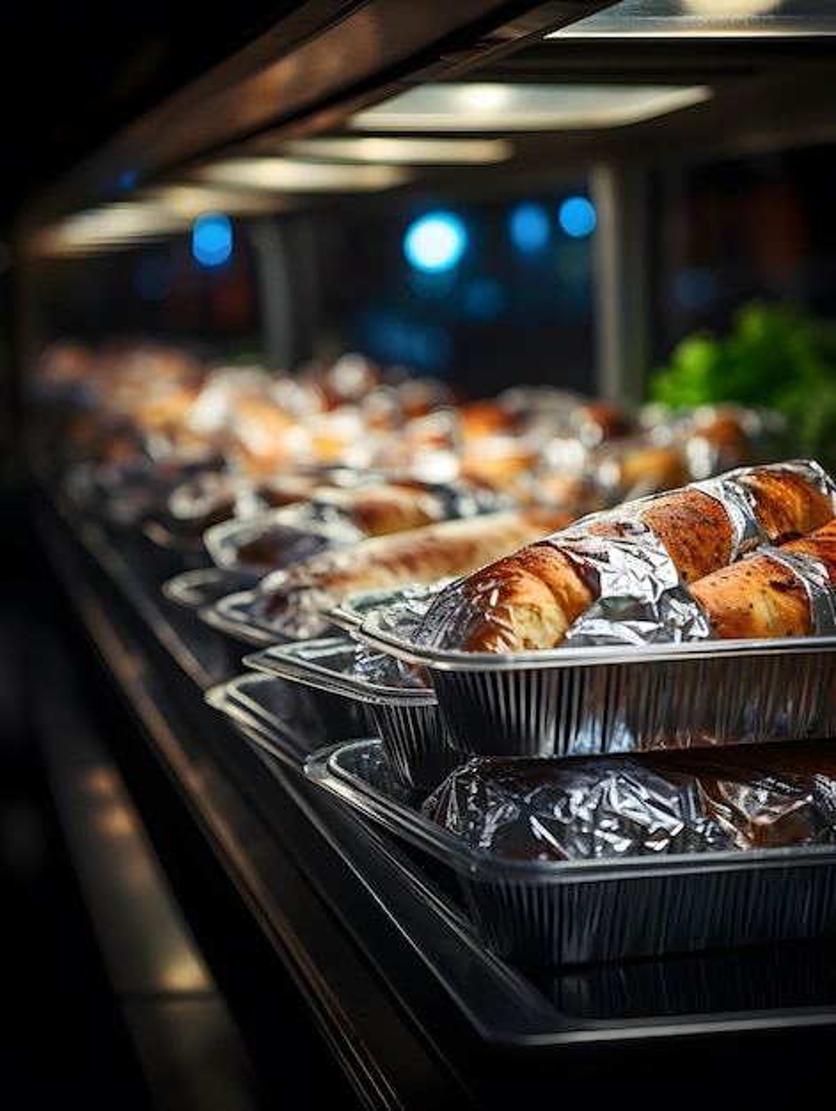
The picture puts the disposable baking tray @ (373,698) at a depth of 4.1 ft.
